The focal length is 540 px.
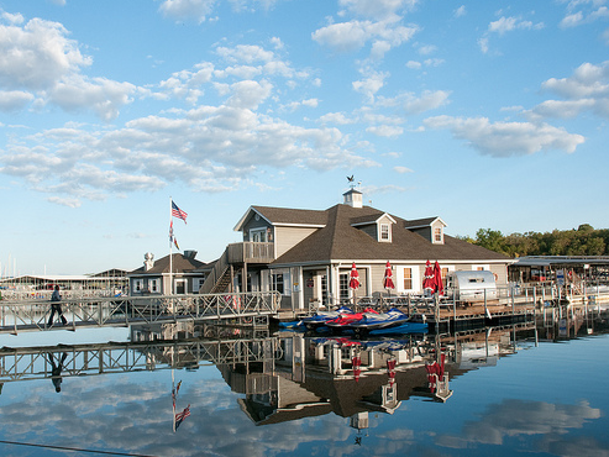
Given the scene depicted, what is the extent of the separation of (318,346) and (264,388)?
876cm

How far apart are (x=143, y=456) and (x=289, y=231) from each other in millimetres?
28617

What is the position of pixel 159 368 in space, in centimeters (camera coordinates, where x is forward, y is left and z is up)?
(1841, 498, -484)

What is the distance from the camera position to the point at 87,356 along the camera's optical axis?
2111cm

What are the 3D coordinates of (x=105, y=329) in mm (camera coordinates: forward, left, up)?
(38073, 14251, -7236)

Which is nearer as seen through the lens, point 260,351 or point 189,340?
point 260,351

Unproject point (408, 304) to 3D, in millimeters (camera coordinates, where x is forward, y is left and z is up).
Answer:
(29772, -5579, -4123)

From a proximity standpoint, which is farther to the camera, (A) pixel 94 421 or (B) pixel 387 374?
(B) pixel 387 374

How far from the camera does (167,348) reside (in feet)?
77.7

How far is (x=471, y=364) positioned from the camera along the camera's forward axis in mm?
18676

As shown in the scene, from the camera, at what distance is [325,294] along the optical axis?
3384cm

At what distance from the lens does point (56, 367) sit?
18.7m

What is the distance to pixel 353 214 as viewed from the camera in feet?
137

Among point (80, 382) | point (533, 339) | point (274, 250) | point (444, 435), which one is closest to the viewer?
point (444, 435)

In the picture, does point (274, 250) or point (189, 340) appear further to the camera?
point (274, 250)

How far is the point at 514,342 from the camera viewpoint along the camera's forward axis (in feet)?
82.3

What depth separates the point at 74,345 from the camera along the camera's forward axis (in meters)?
24.0

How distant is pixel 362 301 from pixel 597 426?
21906mm

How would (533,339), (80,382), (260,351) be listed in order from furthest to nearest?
(533,339)
(260,351)
(80,382)

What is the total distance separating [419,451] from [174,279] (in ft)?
135

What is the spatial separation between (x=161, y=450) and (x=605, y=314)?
39.0 m

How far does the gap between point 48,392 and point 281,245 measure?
23376mm

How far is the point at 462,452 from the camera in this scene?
9.66 m
